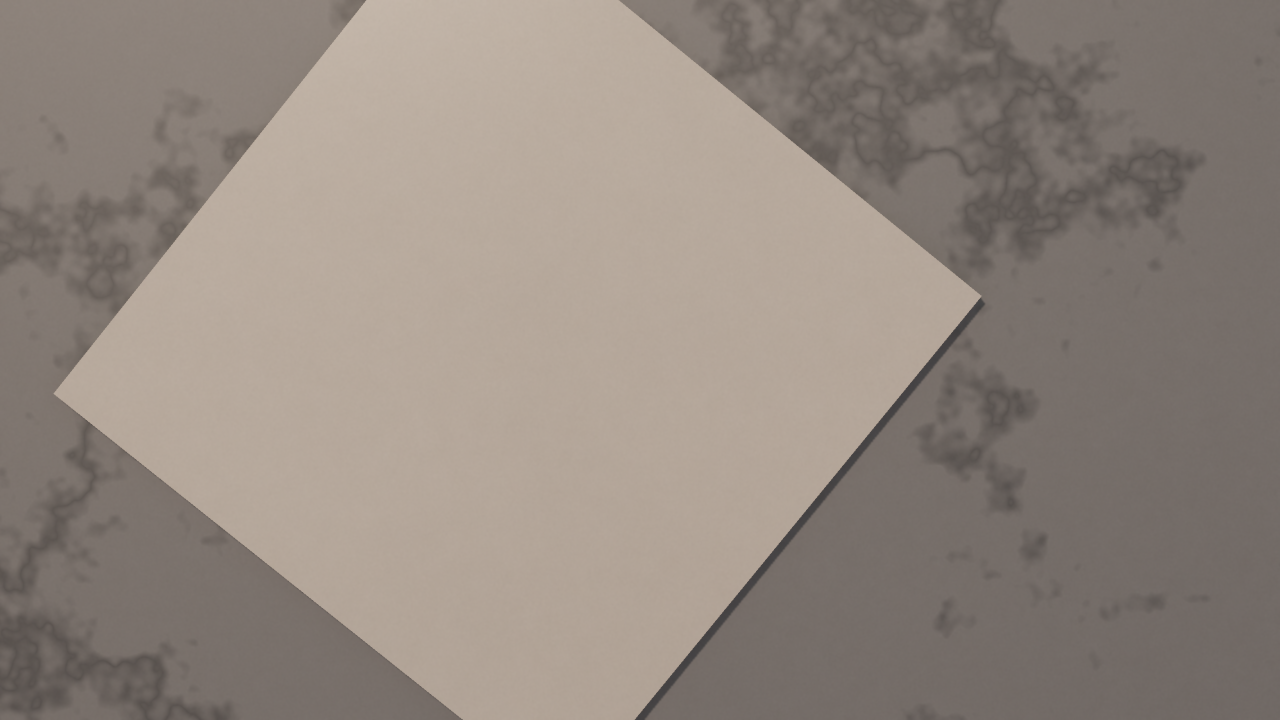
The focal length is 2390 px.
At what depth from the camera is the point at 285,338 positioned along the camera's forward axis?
0.395 meters

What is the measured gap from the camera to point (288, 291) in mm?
394

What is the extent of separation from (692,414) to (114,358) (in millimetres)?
96

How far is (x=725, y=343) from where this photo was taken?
0.395 meters

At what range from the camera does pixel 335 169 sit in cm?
39.3

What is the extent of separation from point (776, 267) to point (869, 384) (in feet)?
0.081

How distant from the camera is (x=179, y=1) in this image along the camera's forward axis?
0.395m

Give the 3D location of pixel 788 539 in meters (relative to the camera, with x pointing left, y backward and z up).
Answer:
(-0.025, -0.401, -0.030)

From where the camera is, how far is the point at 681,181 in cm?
39.3

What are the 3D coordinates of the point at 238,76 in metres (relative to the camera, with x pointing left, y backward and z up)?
(0.066, -0.395, 0.047)

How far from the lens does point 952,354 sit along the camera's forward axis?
1.307ft

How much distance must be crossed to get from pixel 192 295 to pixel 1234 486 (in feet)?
0.578

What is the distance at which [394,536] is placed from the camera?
39.7 centimetres

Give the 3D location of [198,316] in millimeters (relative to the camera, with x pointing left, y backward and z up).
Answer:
(73, -395, 7)

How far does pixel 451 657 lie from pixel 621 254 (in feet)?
0.239

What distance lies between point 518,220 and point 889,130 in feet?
0.207

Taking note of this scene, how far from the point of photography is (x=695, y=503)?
1.301 ft
